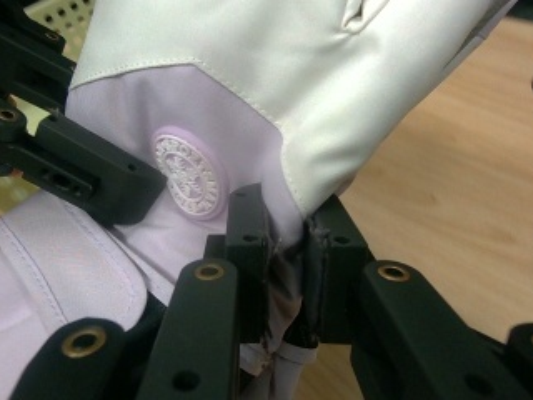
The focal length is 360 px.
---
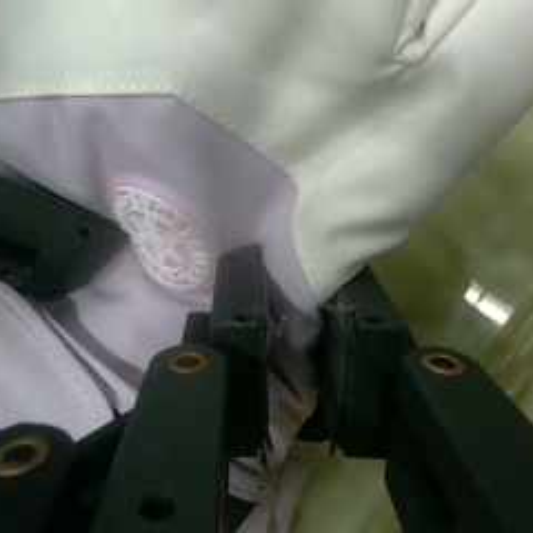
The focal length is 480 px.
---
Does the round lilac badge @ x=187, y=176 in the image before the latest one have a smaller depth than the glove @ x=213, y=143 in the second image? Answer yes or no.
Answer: No
